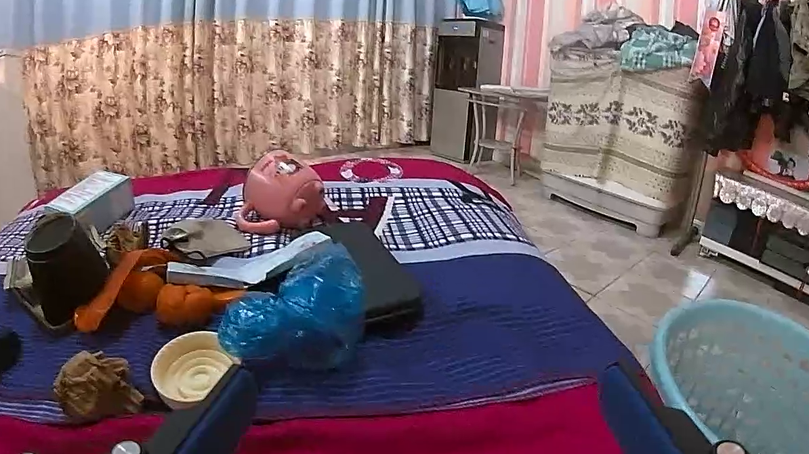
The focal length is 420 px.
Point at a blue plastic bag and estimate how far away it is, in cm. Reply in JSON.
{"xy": [314, 325], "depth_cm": 22.9}
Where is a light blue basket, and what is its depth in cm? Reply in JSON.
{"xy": [757, 383], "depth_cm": 32.7}
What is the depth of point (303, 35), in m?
2.31
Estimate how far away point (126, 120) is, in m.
1.80
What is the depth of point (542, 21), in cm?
241.5
